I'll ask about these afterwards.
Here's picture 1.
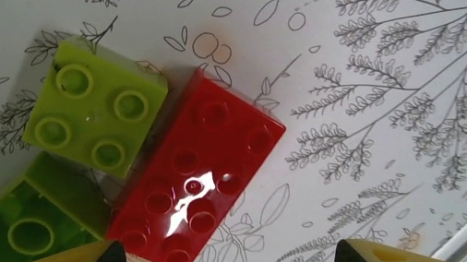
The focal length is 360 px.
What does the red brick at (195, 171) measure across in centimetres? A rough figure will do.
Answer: 3
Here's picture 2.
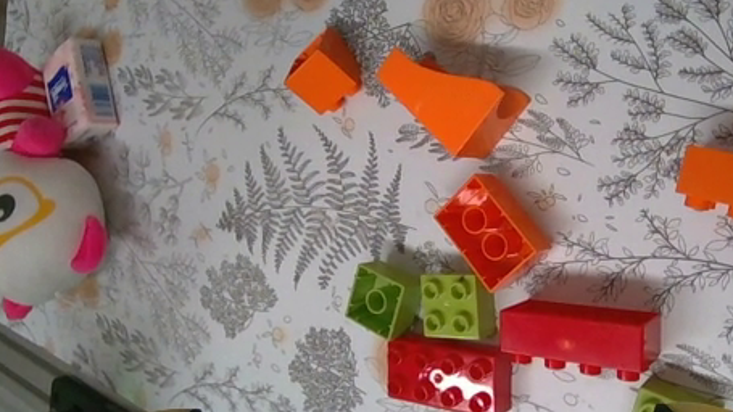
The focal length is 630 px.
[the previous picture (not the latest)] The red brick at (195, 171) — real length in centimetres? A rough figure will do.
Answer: 6
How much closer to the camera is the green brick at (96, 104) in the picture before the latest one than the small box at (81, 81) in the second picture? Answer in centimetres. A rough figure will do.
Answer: 38
